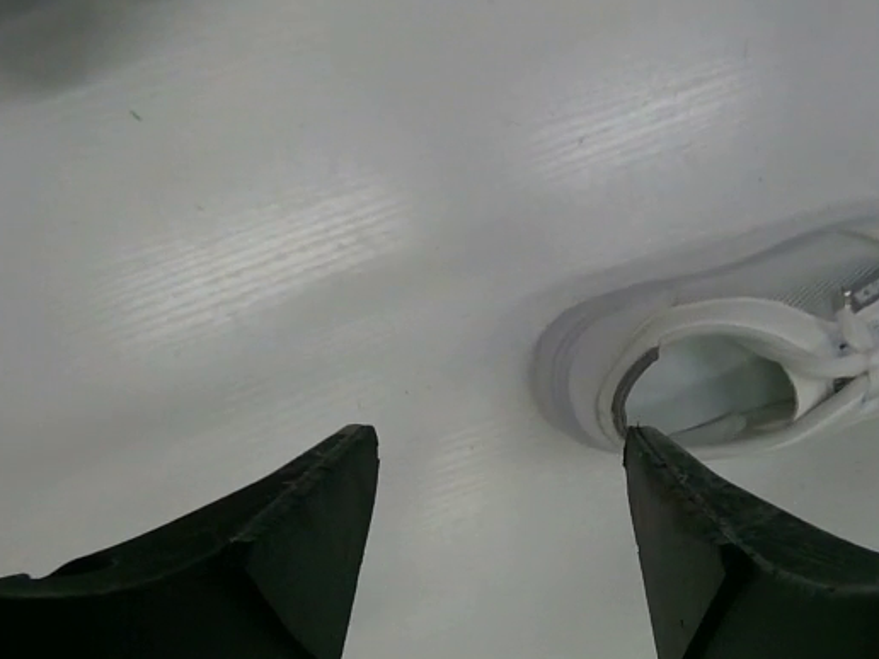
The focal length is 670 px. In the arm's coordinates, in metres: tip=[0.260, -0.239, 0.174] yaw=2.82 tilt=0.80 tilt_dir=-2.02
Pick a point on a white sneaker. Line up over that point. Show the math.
White sneaker: at (864, 319)
Where the gripper would land: (472, 364)
Gap right in the image ~ 0.151 m
Gap up in the image ~ 0.021 m
Image right, in the arm's axes = (cos(yaw), sin(yaw)) = (cos(2.82), sin(2.82)) = (-0.949, 0.316)
Image up, in the arm's axes = (-sin(yaw), cos(yaw)) = (-0.316, -0.949)
Move = gap right * image right + gap up * image up = 0.151 * (-0.949, 0.316) + 0.021 * (-0.316, -0.949) = (-0.150, 0.028) m
Target = tip + move = (0.260, -0.239) + (-0.150, 0.028) = (0.110, -0.211) m
Length of the move = sqrt((-0.150)**2 + 0.028**2) = 0.153 m
Lined up to begin with (within 0.02 m)? 0.153 >= 0.02, so no
